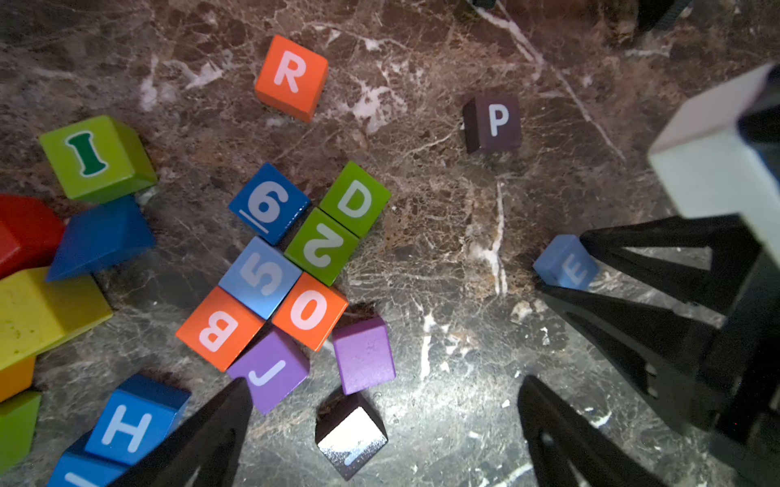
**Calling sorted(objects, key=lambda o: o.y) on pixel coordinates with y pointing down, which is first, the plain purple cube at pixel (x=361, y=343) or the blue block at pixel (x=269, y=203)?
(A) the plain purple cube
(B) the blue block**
(B) the blue block

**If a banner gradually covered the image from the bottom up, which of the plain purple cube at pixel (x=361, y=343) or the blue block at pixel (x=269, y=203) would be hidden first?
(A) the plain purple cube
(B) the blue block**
(A) the plain purple cube

